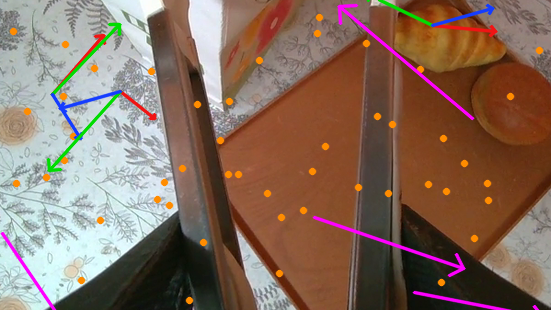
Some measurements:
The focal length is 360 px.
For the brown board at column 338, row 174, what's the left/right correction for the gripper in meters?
right 0.055 meters
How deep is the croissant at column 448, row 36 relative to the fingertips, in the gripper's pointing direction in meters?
~0.308 meters
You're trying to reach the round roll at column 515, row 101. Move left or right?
right
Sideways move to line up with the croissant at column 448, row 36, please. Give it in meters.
right 0.176 meters
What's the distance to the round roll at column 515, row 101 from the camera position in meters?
~0.382 meters
